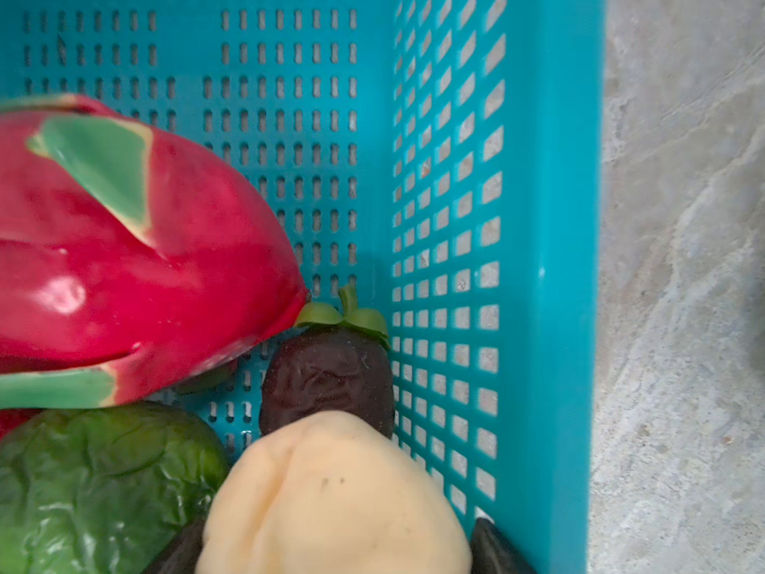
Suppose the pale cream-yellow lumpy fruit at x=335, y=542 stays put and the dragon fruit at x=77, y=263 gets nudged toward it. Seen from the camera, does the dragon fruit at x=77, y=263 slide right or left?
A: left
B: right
B
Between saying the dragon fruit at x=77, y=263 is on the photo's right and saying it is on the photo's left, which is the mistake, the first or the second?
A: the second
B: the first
B
